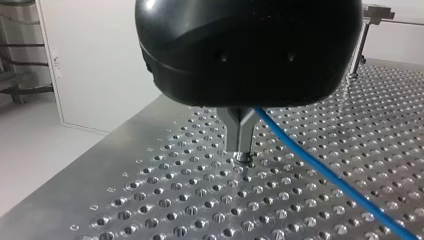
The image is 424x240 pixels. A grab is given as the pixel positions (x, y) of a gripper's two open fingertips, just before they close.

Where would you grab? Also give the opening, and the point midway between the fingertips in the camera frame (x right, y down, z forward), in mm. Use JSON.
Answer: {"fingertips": [[291, 163], [372, 238]], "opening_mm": 85, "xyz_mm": [82, 49, 227]}

